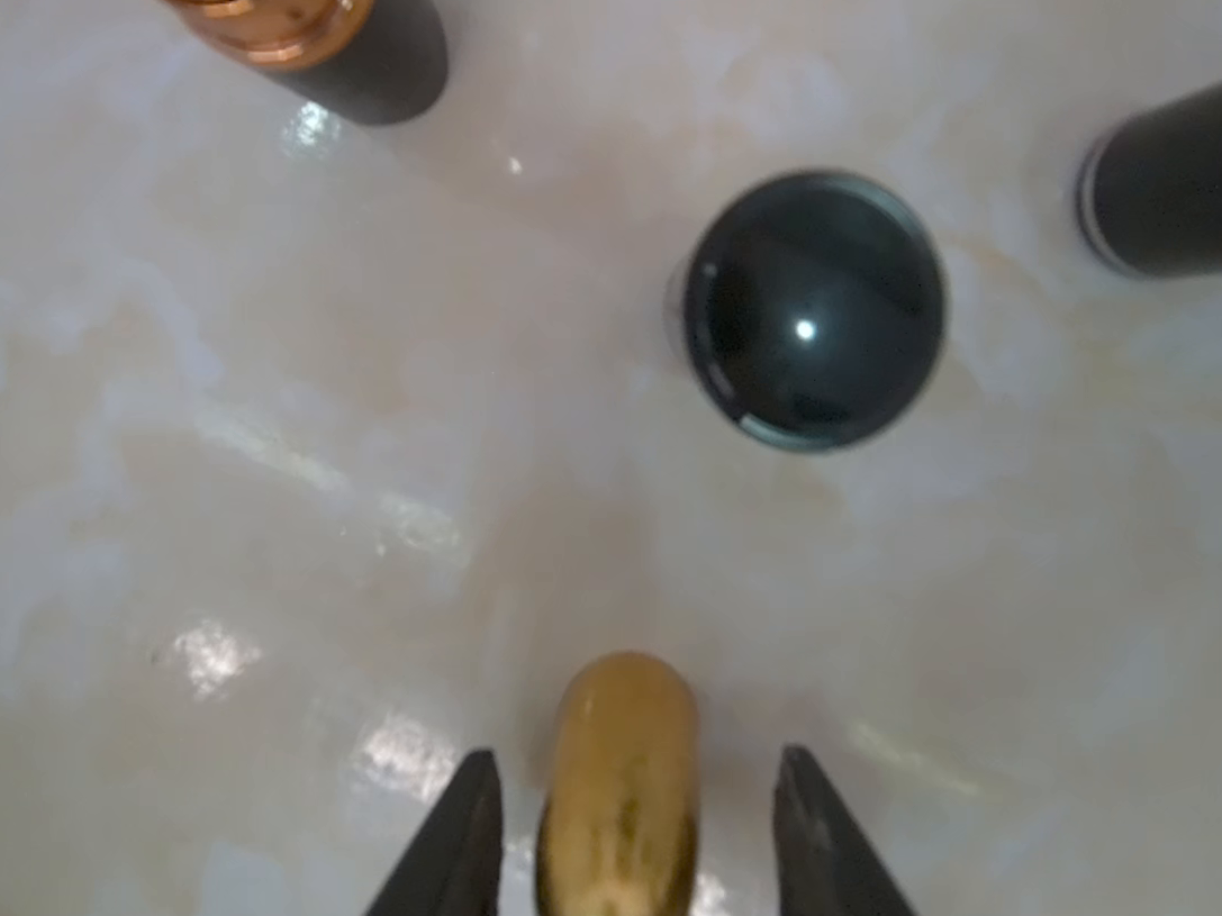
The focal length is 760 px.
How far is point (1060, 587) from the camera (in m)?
0.101
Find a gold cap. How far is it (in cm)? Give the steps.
Position in the image: (616, 849)
Edge pixels: (541, 824), (697, 831)
Size in pixels = sqrt((697 - 541)^2 + (831 - 824)^2) = 156 px
Real size ≈ 1.6 cm
Depth = focal length * real size / size in pixels = 760 * 1.6 / 156 = 7.8 cm
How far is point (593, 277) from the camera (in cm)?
9.9
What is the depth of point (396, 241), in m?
0.099
